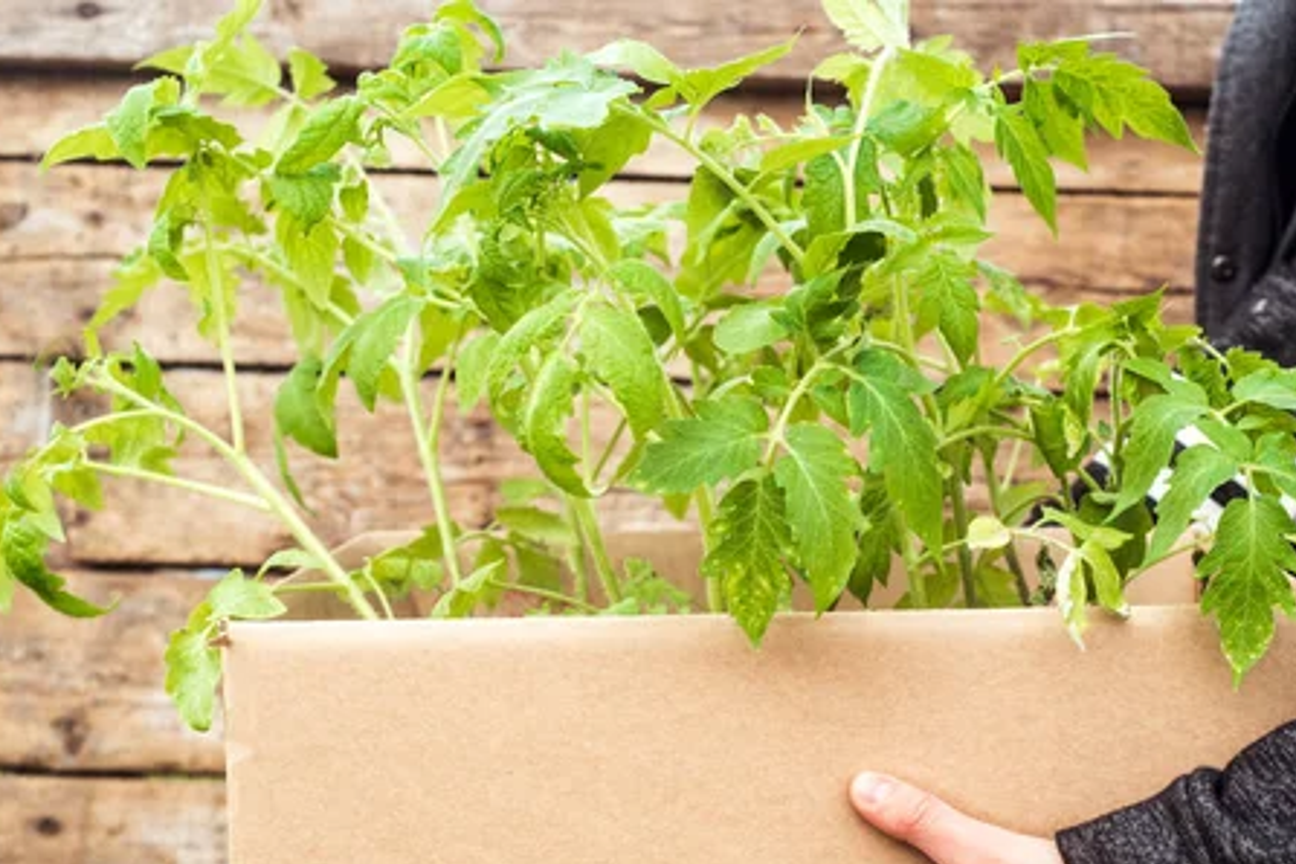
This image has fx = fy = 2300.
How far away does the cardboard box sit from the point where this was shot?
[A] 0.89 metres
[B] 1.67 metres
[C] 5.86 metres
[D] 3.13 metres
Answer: A
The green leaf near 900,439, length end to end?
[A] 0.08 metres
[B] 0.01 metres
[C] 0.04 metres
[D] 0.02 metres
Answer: A
